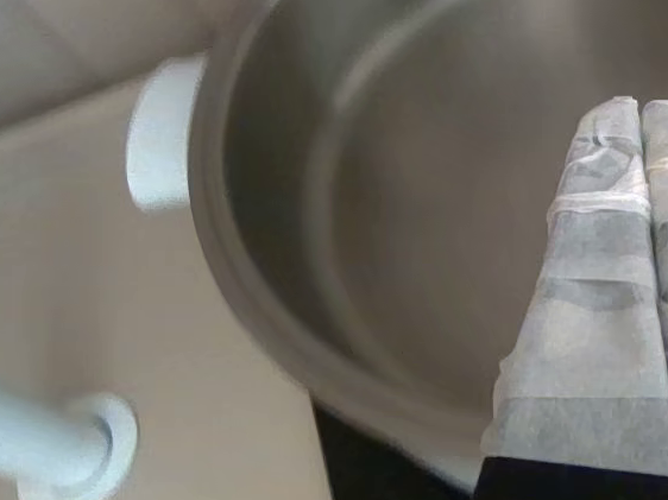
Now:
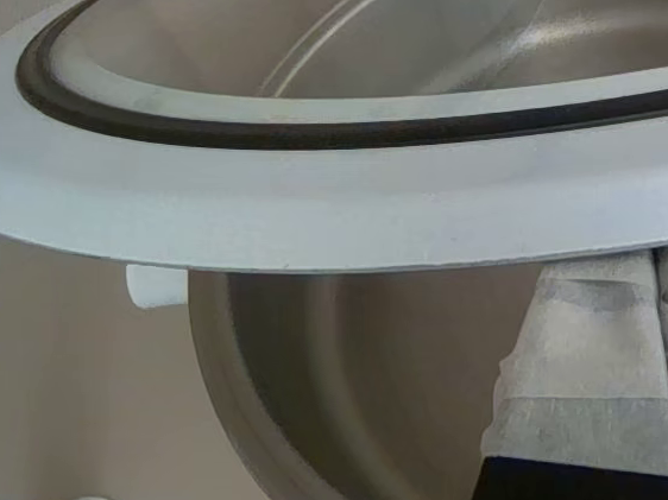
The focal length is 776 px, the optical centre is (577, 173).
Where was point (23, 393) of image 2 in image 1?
[28, 302]
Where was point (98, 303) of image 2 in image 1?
[98, 217]
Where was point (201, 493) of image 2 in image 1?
[204, 389]
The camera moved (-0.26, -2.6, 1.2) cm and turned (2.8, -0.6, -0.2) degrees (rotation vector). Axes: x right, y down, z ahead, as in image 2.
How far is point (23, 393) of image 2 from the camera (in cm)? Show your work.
In image 1: (28, 302)
Lens distortion: too large to triangulate
Depth ~ 39.5 cm
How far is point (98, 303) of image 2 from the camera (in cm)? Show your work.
In image 1: (98, 217)
Lens distortion: small
Without the rotation = (98, 217) rotated by (-2.8, 0.6, 0.2) degrees = (107, 253)
Disparity in y = 253 - 303 = -50 px
Pixels from centre = 253 - 173 = 80 px
Depth = (focal length * move down - pixels from centre * move ahead) / disparity = (776 * (-2.6) - 80 * 1.2) / (-50) = (-2017.6 - 96) / (-50) = -2113.6 / (-50) = 42.3 cm
